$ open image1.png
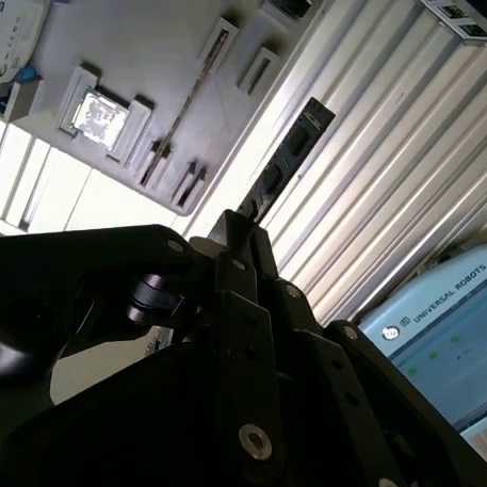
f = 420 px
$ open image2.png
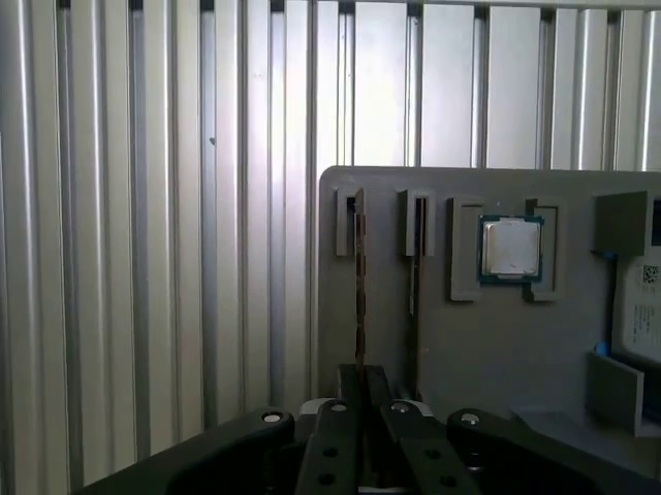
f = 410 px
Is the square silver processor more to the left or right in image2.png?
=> Right.
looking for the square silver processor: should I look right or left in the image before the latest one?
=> Left.
